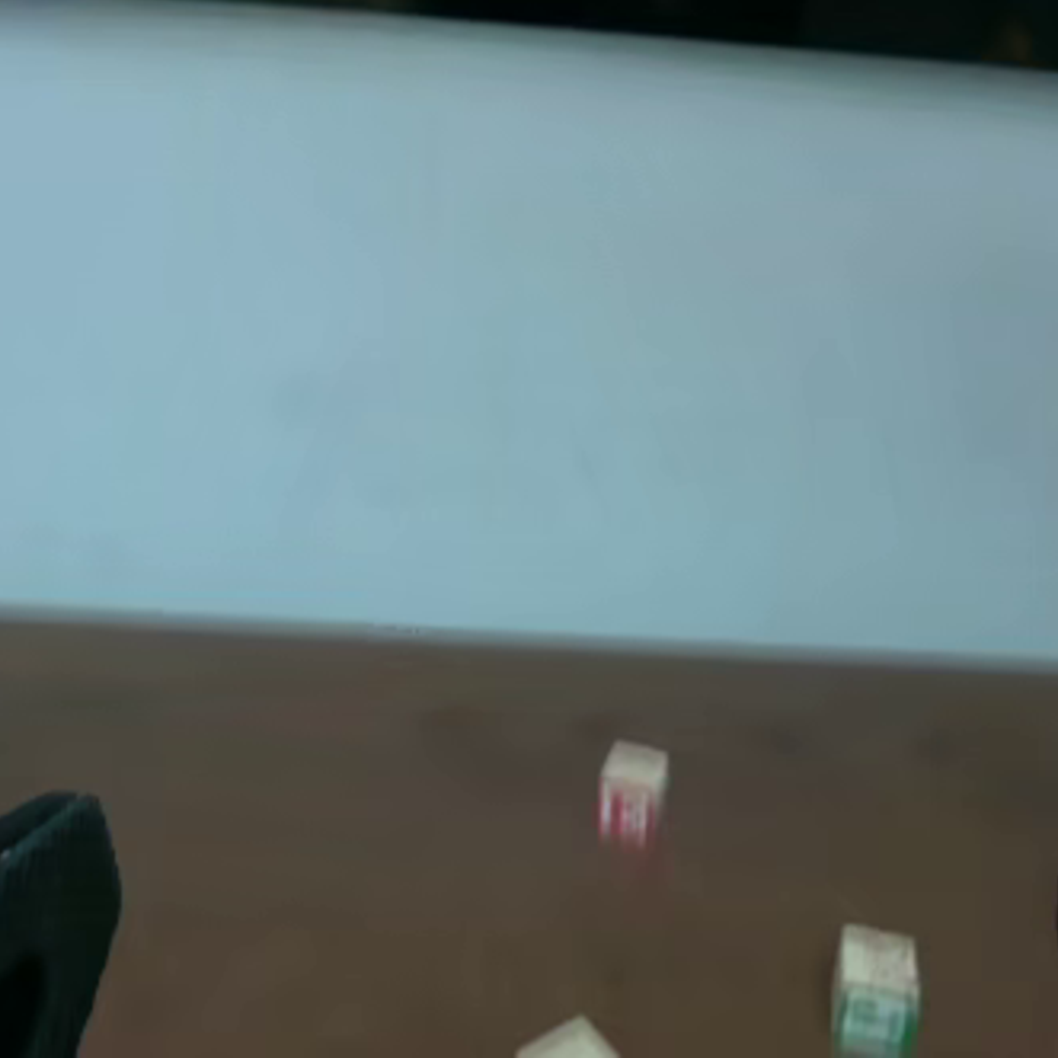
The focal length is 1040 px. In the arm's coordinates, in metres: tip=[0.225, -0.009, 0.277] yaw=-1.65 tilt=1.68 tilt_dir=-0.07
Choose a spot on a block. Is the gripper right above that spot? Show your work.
Block: pixel (874, 960)
Where the gripper would land: below the image
Error right in the image: about 0.141 m
Error up in the image: about 0.253 m
Image right, in the arm's axes = (cos(yaw), sin(yaw)) = (cos(-1.65), sin(-1.65)) = (-0.079, -0.997)
Image up, in the arm's axes = (-sin(yaw), cos(yaw)) = (0.997, -0.079)
Move = error right * image right + error up * image up = 0.141 * (-0.079, -0.997) + 0.253 * (0.997, -0.079) = (0.241, -0.161) m
Goal = tip + move = (0.225, -0.009) + (0.241, -0.161) = (0.466, -0.170) m
Distance to move = sqrt(0.241^2 + (-0.161)^2) = 0.290 m
Lined up (within 0.02 m)? 0.290 >= 0.02, so no
